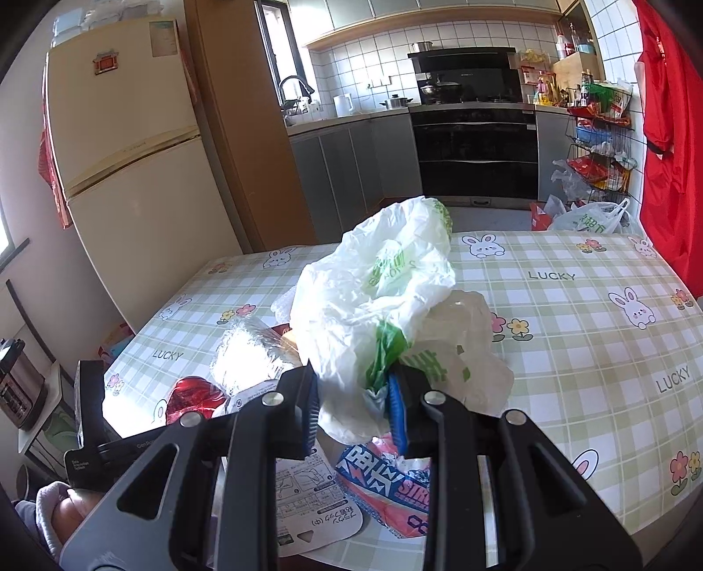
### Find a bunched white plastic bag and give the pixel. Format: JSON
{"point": [387, 282]}

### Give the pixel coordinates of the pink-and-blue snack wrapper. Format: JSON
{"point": [387, 488]}

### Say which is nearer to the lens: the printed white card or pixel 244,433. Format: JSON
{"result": "pixel 244,433"}

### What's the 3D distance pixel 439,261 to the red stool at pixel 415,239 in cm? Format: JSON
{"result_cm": null}

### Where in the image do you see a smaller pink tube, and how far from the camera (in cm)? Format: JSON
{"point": null, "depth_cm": null}

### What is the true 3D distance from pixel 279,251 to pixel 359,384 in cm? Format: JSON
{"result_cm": 60.3}

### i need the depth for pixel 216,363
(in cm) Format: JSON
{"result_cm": 31.5}

